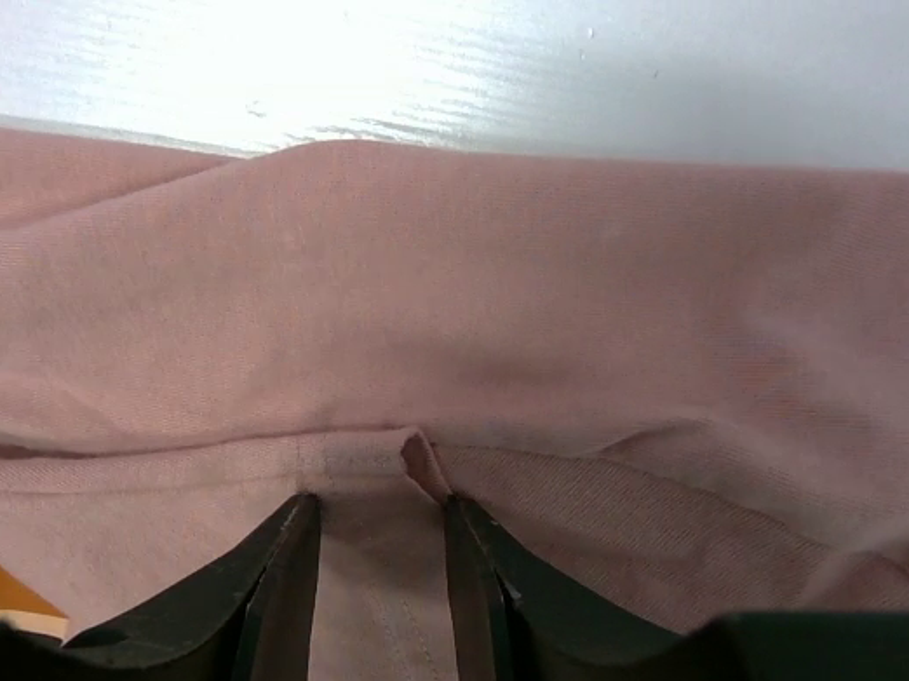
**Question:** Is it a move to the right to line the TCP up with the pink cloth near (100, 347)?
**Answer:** no

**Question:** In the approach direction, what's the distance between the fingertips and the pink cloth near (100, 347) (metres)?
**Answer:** ~0.032 metres

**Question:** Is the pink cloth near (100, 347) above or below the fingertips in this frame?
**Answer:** above

